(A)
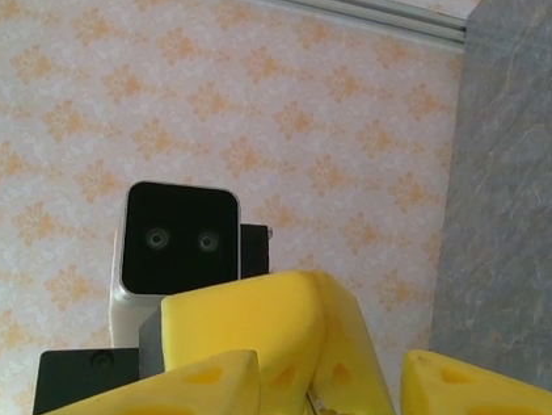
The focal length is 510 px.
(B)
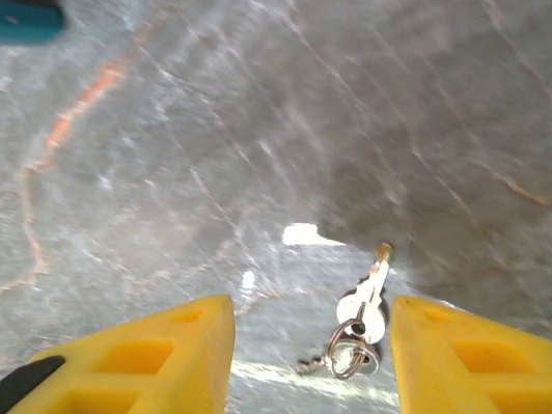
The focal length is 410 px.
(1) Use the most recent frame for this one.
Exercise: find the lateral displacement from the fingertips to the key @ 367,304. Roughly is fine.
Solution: Best guess: 15 mm to the right.
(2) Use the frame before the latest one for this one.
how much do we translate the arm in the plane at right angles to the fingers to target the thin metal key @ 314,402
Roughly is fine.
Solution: Jog 3 mm to the left and 10 mm down.
